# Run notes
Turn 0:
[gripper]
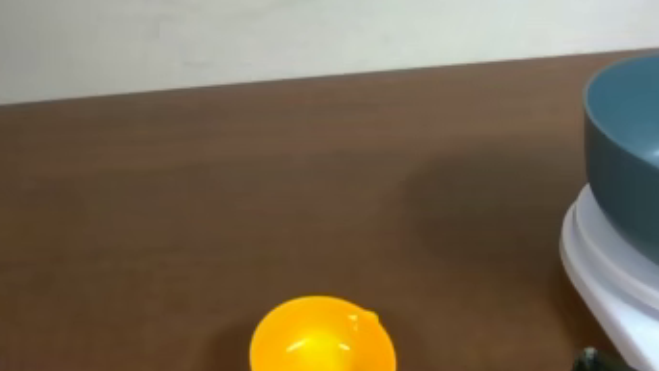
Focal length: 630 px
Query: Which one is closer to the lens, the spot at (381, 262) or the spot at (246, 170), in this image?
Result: spot at (381, 262)
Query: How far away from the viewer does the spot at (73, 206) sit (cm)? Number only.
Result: 44.2
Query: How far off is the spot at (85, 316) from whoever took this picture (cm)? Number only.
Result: 34.9
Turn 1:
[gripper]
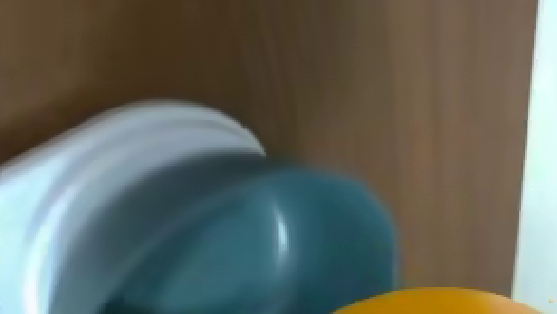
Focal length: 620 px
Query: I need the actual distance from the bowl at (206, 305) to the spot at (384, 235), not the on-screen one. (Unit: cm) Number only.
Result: 10.3
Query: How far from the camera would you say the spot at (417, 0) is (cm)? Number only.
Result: 39.5
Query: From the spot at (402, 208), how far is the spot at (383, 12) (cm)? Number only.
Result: 15.4
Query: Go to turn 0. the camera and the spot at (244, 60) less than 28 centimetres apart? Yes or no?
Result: no
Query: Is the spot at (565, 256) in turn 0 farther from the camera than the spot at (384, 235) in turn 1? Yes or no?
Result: yes
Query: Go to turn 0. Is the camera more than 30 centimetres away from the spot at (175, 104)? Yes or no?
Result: yes
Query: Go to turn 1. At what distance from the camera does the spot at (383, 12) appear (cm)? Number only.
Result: 38.1
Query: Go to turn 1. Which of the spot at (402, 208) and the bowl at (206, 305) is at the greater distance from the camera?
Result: spot at (402, 208)
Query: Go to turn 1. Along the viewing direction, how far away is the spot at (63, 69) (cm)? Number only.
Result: 27.2
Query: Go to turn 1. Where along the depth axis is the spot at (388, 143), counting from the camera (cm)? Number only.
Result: 43.0
